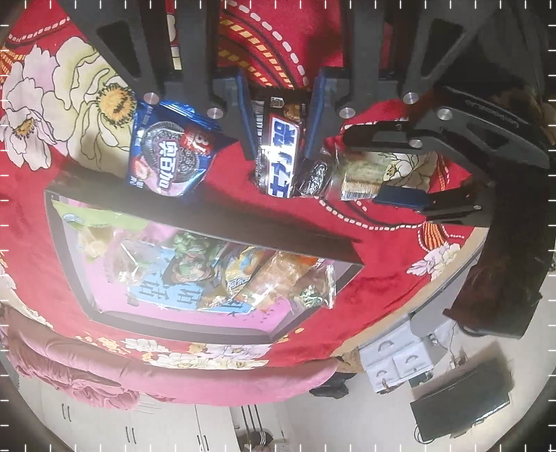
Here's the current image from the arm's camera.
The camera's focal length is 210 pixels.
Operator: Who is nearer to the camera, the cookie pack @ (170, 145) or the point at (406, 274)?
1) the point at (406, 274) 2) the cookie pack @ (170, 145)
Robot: 2
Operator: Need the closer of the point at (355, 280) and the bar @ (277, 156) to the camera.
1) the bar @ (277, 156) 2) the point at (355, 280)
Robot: 1
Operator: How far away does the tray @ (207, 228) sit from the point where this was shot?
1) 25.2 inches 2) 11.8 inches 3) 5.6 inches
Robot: 3
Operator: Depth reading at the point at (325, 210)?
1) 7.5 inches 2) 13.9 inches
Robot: 1
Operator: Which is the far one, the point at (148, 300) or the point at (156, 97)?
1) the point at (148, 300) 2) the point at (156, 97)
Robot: 1
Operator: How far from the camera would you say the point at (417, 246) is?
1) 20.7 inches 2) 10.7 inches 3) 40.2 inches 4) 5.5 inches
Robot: 2
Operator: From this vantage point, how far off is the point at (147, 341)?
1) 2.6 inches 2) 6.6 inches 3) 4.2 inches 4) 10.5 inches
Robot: 4
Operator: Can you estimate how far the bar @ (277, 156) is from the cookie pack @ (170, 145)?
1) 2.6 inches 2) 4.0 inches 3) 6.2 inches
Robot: 1
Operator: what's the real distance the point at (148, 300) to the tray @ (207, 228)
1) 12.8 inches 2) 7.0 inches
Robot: 2
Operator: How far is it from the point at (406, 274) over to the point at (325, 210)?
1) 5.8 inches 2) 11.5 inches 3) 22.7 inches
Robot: 2
